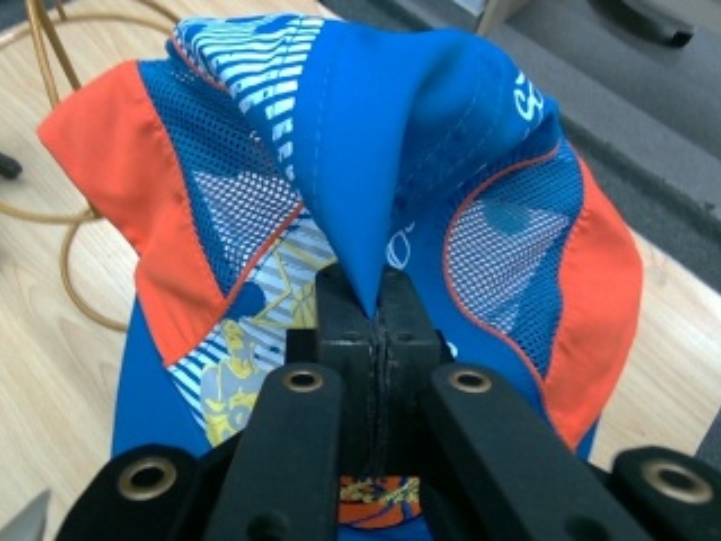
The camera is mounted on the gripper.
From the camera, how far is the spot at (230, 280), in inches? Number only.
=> 5.0
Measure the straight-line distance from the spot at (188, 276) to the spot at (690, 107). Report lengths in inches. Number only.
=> 72.9
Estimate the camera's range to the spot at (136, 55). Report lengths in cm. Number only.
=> 54.0
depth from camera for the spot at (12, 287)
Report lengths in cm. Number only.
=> 39.4
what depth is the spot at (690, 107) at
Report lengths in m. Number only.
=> 1.574
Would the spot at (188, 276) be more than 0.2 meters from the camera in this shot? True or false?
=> false
